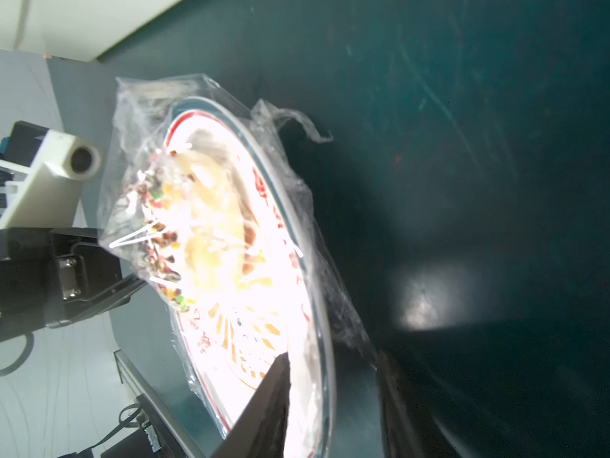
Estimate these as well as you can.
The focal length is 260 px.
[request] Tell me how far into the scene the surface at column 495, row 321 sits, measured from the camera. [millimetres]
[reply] 68 mm
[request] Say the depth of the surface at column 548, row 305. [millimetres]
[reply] 59 mm
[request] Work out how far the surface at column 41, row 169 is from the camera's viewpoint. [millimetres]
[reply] 196 mm
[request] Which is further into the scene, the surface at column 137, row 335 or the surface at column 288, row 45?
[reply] The surface at column 137, row 335
